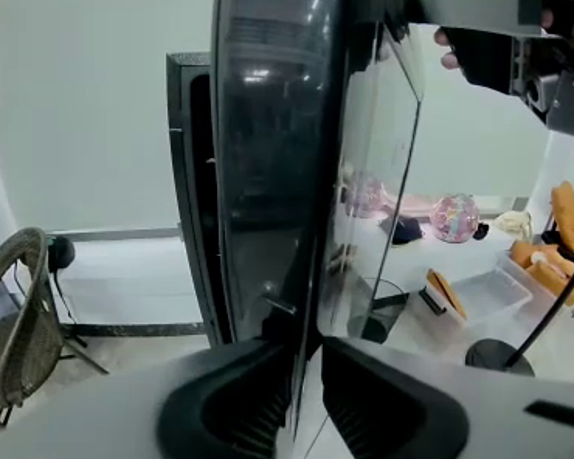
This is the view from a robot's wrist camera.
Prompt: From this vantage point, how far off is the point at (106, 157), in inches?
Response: 30.5 in

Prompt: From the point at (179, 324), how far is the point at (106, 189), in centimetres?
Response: 64.1 cm

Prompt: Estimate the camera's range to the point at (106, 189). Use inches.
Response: 33.0 in

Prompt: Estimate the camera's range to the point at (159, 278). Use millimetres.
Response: 826 mm

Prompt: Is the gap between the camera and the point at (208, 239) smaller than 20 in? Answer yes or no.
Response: yes

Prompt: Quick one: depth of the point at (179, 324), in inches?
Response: 36.9 in

